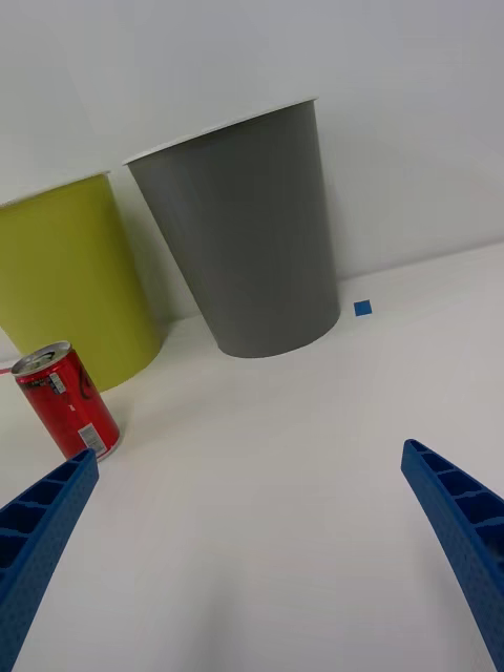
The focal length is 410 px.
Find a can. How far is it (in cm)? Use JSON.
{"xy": [67, 415], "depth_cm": 34.4}
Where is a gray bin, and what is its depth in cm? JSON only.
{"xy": [247, 236], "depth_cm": 38.6}
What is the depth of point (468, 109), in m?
0.477
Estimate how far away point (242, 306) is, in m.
0.427
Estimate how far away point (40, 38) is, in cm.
48.0
